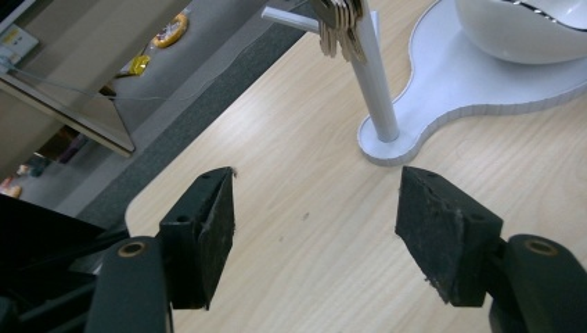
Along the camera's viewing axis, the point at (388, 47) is 13.6 inches out.
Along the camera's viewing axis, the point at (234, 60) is 59.5 inches out.
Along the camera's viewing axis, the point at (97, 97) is 64.2 inches out.
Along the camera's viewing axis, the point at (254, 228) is 12.4 inches out.
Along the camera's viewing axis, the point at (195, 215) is 2.9 inches out.
